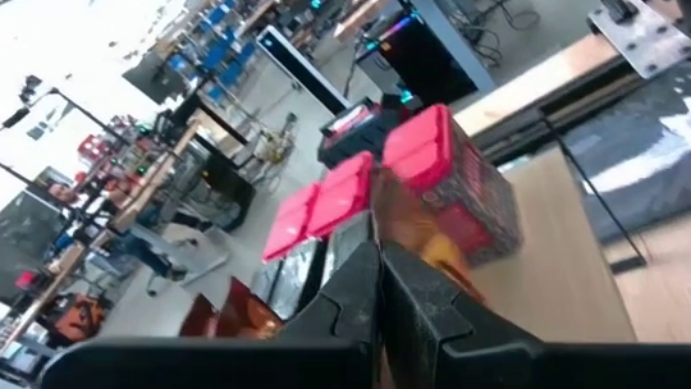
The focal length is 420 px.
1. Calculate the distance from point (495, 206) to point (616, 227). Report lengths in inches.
7.6 inches
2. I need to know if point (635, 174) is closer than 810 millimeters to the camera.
yes
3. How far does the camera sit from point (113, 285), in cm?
429.4 centimeters
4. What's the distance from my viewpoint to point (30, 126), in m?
3.531 meters
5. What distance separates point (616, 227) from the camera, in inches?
14.3 inches
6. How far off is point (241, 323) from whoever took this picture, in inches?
7.5 inches
